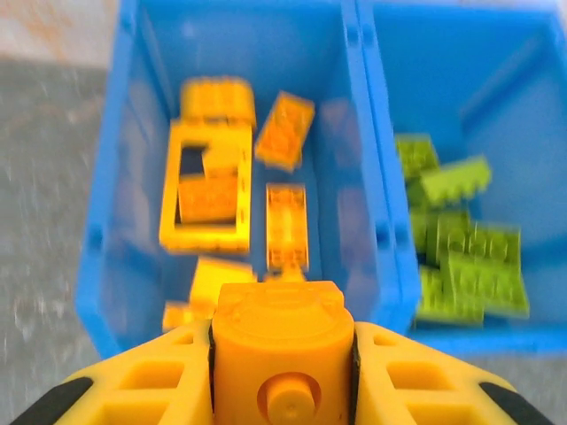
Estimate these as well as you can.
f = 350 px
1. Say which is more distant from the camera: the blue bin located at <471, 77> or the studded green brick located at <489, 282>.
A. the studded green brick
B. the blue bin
B
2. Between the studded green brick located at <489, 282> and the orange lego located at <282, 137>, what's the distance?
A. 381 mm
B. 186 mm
B
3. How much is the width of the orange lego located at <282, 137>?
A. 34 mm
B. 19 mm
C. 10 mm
A
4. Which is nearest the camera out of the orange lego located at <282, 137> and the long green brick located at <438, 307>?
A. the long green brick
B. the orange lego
A
